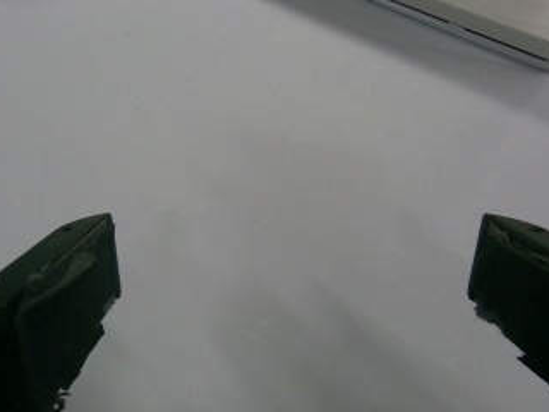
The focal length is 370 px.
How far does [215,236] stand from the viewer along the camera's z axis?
0.501ft

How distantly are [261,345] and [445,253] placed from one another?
81mm

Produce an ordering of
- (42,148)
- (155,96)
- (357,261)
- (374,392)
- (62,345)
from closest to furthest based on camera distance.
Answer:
1. (62,345)
2. (374,392)
3. (357,261)
4. (42,148)
5. (155,96)

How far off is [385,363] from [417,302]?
0.026 metres

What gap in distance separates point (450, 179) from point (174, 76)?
154 mm

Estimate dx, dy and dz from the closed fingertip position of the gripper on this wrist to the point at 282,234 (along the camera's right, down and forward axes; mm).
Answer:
(-1, 5, 42)

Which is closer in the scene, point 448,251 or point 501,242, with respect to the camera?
point 501,242

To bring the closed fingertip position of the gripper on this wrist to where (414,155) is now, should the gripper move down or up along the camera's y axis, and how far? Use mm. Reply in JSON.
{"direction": "up", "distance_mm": 30}

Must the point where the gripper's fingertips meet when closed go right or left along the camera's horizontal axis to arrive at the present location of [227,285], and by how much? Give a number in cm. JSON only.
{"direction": "left", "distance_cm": 2.2}

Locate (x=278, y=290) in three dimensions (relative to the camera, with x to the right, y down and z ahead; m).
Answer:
(0.001, 0.032, 0.141)

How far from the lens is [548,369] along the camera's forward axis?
0.072 meters

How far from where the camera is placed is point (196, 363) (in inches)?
4.95

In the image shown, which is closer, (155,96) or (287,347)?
(287,347)

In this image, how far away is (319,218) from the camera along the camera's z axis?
158 mm

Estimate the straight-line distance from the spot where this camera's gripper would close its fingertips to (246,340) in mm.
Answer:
47

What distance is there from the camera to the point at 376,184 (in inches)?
6.67

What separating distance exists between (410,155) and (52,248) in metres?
0.156

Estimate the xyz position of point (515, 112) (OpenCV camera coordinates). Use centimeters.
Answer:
(12.4, -4.8, 19.6)

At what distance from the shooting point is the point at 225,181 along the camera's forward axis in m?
0.168

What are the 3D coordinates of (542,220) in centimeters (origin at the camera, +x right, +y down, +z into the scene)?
(11.3, 0.6, 16.0)

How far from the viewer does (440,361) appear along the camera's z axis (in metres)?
0.128

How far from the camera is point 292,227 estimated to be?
15.6 centimetres

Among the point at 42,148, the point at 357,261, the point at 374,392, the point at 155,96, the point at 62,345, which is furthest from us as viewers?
the point at 155,96

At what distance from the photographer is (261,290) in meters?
0.140

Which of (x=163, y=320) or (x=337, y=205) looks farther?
(x=337, y=205)

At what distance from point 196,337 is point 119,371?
28 mm

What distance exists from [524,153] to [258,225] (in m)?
0.132
